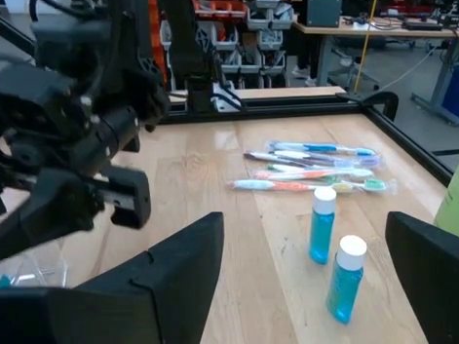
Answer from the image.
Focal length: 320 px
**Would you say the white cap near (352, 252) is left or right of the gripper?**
Right

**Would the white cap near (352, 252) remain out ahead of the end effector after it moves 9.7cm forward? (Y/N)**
Y

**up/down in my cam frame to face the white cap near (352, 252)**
Down

